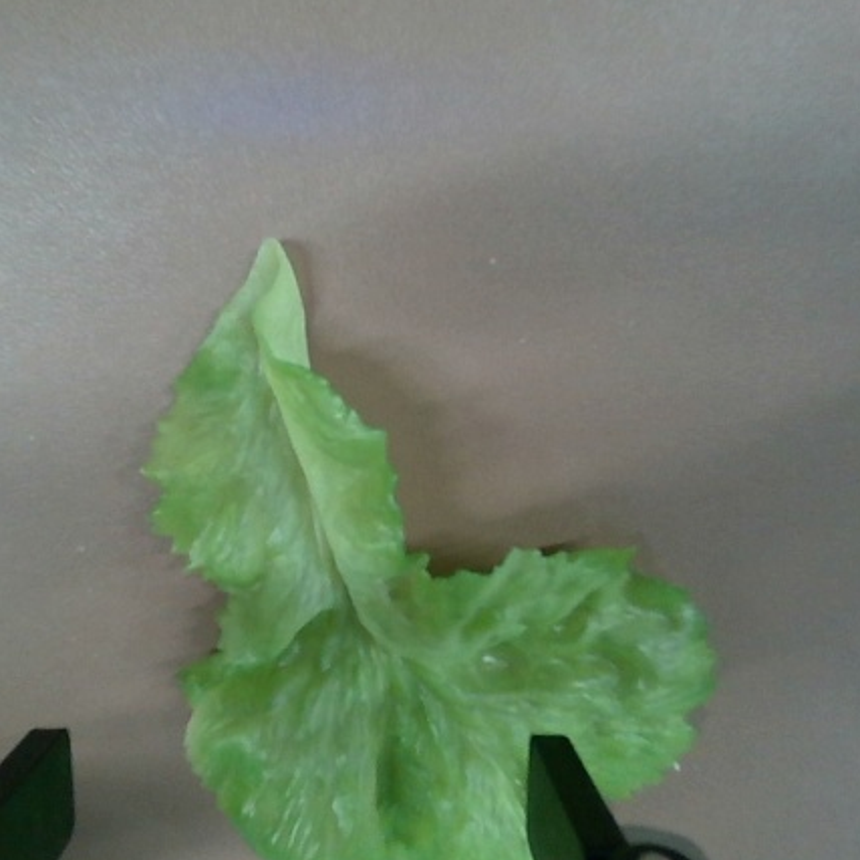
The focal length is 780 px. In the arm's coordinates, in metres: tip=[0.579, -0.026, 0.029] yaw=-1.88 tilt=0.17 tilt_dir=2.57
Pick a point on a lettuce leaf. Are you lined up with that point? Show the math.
Lettuce leaf: at (373, 675)
Going straight down, the gripper lands at: (313, 704)
Error right in the picture: about 0.014 m
Error up in the picture: about 0.006 m
Picture right, in the arm's axes = (cos(yaw), sin(yaw)) = (cos(-1.88), sin(-1.88)) = (-0.304, -0.953)
Picture up, in the arm's axes = (-sin(yaw), cos(yaw)) = (0.953, -0.304)
Move = error right * picture right + error up * picture up = 0.014 * (-0.304, -0.953) + 0.006 * (0.953, -0.304) = (0.001, -0.015) m
Goal = tip + move = (0.579, -0.026) + (0.001, -0.015) = (0.580, -0.041) m
Length of the move = sqrt(0.001^2 + (-0.015)^2) = 0.015 m
Lined up (within 0.02 m)? 0.015 < 0.02, so yes
